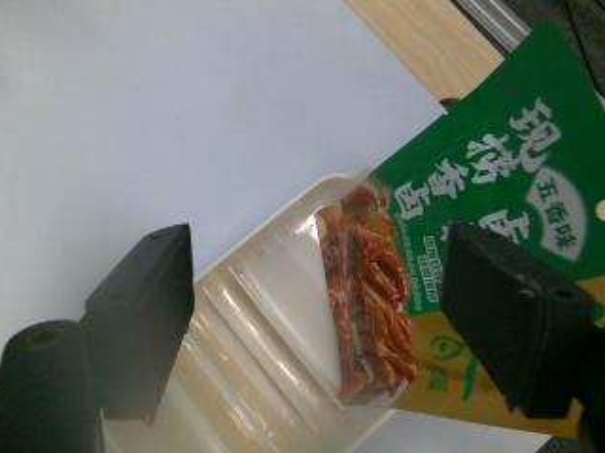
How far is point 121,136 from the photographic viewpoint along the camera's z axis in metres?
0.357

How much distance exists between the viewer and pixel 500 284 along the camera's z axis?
0.081 metres

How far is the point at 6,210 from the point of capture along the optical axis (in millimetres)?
342

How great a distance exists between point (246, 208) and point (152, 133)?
0.109 m

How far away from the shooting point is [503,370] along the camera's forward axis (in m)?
0.080

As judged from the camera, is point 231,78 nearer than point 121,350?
No

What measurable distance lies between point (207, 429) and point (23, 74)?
352mm

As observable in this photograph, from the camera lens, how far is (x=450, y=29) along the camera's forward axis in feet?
1.353

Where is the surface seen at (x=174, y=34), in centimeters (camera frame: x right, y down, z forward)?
(-11.8, -17.8, 37.3)

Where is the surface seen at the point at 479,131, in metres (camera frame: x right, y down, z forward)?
(0.086, -0.047, 0.204)

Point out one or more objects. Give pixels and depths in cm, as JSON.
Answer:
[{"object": "tray", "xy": [280, 231], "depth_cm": 34.0}, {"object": "pouch", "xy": [524, 170], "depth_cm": 18.5}]

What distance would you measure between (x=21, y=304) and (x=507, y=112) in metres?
0.377

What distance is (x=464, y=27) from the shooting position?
0.414 meters

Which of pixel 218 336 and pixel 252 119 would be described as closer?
pixel 218 336

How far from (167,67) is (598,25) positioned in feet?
4.291

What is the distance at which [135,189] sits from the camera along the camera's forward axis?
0.351 meters

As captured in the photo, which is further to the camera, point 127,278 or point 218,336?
point 218,336

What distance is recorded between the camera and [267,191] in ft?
1.170
